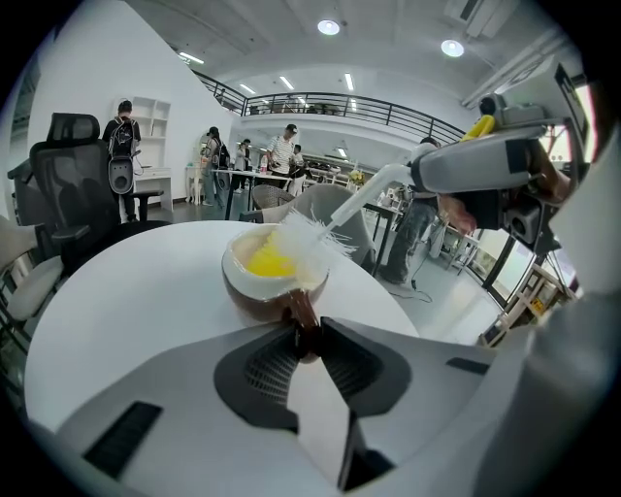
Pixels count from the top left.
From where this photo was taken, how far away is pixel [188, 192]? Depth: 94.4 in.
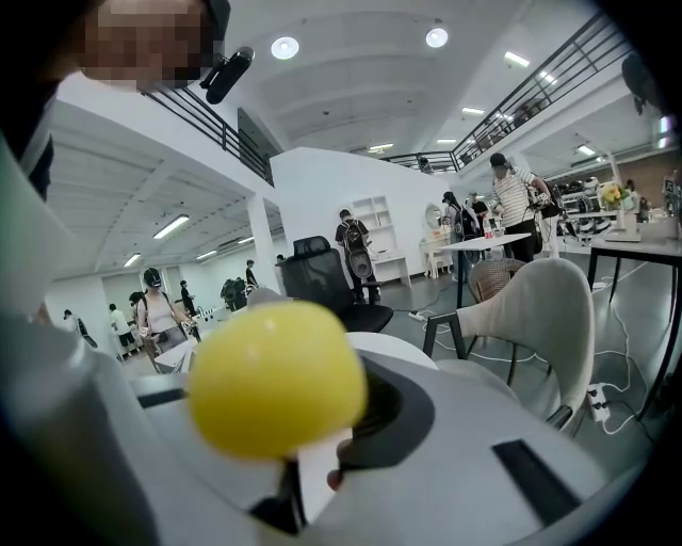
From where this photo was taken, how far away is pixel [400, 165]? Depth: 120.7 in.
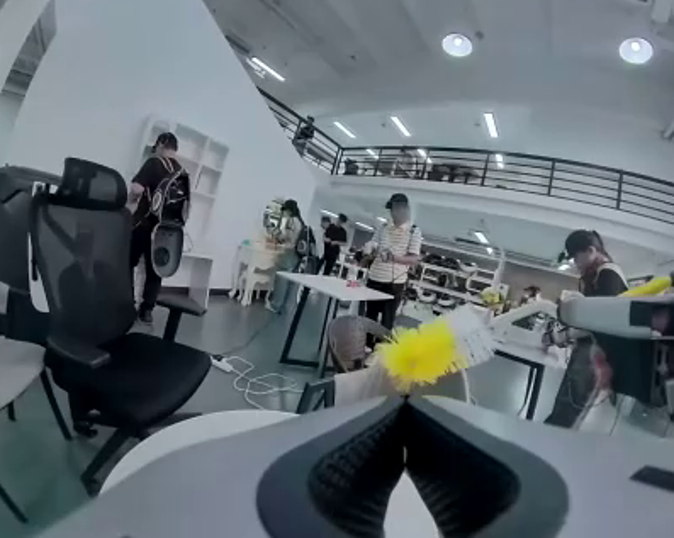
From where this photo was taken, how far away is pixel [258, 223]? Depth: 143.6 in.
